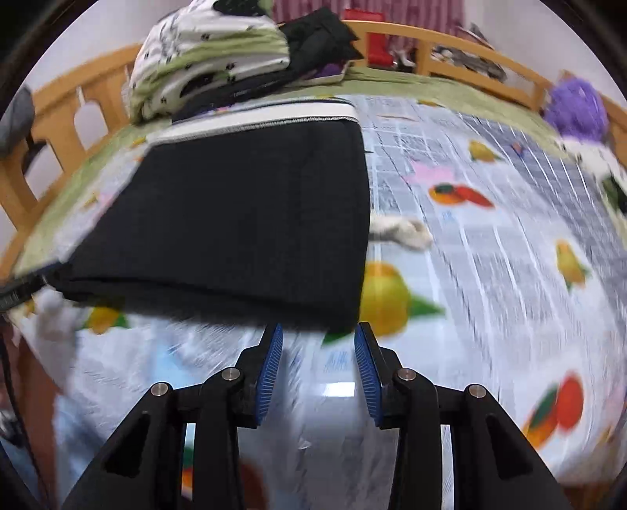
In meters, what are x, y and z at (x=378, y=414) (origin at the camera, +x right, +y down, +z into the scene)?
(0.020, 0.049, 0.068)

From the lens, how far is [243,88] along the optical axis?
505mm

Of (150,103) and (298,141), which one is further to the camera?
(150,103)

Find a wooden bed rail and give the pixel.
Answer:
(58, 130)

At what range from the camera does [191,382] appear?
0.13 metres

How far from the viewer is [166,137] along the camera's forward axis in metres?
0.27

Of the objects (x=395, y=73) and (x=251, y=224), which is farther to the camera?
(x=395, y=73)

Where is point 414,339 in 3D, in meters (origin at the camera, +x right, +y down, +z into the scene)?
(0.063, 0.047, 0.144)

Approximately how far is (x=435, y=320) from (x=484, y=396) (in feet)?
0.31

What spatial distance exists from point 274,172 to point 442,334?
176 mm

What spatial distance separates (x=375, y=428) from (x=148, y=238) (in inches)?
8.26

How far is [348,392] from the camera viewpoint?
12.7cm

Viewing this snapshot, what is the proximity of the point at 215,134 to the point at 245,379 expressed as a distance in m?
0.28

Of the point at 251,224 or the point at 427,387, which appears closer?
the point at 427,387

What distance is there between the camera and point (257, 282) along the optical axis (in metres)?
0.14

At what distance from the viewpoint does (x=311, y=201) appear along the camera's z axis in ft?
0.55

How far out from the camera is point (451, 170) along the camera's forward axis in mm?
265

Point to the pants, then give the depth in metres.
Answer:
(243, 219), 0.162 metres

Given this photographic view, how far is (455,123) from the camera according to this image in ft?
1.23
